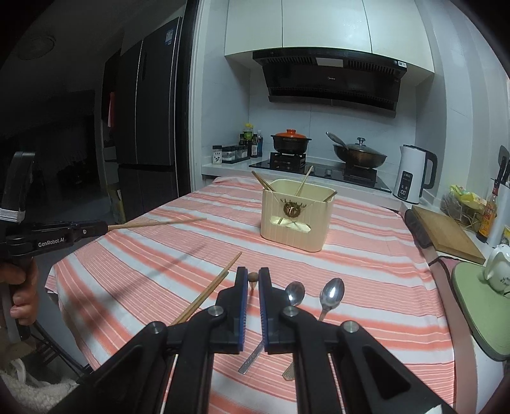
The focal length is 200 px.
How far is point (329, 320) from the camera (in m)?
0.263
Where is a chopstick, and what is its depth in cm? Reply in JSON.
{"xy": [218, 279], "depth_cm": 34.8}
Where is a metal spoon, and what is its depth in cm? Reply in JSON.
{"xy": [295, 289], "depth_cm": 30.2}
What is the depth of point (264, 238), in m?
0.490
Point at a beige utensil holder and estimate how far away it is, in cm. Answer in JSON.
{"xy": [305, 216], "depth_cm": 41.2}
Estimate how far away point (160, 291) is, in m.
0.306
